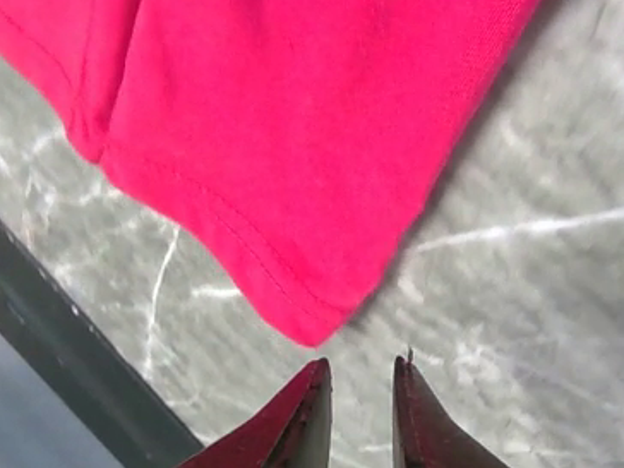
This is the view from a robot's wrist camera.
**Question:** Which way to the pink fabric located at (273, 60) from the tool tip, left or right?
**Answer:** left

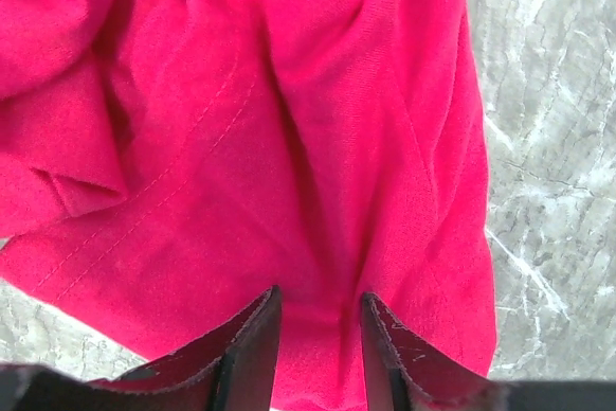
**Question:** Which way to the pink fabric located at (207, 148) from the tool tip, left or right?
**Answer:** left

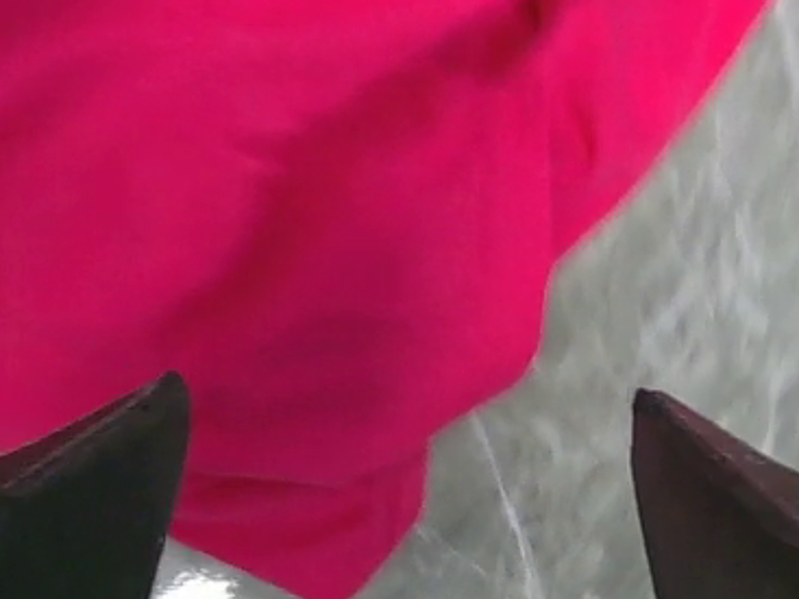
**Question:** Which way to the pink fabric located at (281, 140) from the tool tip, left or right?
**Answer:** left

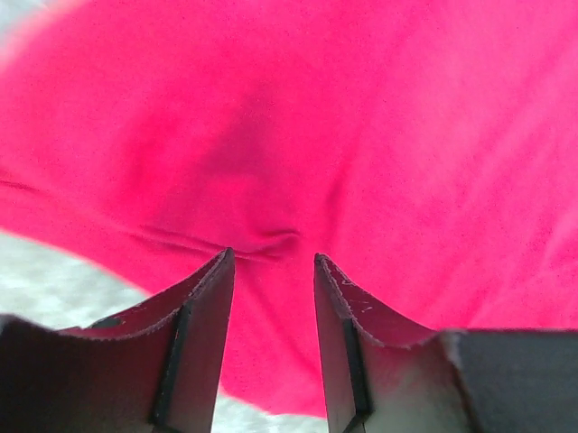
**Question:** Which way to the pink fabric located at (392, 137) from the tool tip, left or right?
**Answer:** right

